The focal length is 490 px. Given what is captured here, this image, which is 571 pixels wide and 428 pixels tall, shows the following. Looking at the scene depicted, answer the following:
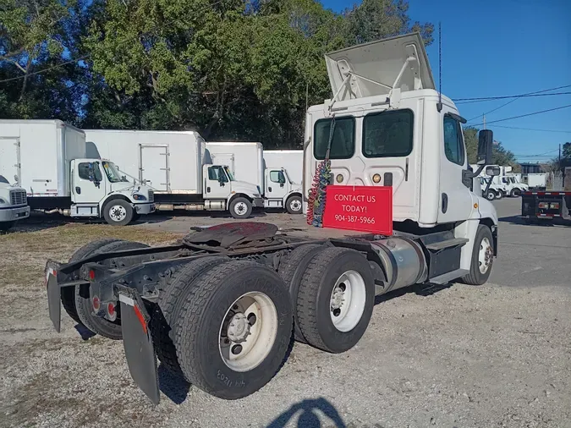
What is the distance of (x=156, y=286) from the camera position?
13.1ft

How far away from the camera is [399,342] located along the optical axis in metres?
5.00

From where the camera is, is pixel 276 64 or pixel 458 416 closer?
pixel 458 416

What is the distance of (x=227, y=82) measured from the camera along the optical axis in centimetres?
2294

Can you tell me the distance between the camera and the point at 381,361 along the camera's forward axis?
4496 millimetres

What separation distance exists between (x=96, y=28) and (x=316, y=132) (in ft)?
65.3

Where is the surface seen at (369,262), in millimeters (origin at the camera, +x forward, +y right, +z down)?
(5230, 900, 523)

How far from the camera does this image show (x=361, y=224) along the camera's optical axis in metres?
6.19

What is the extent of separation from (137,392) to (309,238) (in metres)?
2.28

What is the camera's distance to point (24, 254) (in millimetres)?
10281

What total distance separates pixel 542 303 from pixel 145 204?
538 inches

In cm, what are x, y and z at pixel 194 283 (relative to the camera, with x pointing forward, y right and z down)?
(359, -67, 52)

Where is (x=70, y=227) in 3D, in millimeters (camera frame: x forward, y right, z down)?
(15648, -6910, 449)

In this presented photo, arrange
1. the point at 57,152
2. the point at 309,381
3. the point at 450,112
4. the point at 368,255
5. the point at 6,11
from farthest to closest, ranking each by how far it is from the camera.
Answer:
the point at 6,11 → the point at 57,152 → the point at 450,112 → the point at 368,255 → the point at 309,381

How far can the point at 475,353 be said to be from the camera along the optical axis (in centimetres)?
471

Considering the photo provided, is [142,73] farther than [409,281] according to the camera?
Yes

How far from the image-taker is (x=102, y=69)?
67.6 feet

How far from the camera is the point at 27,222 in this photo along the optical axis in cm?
1753

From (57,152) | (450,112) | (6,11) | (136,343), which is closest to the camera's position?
(136,343)

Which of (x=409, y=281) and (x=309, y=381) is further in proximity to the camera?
(x=409, y=281)

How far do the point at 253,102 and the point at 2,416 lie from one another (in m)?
24.1

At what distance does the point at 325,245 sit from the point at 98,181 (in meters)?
13.5

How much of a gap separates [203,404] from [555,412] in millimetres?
2590
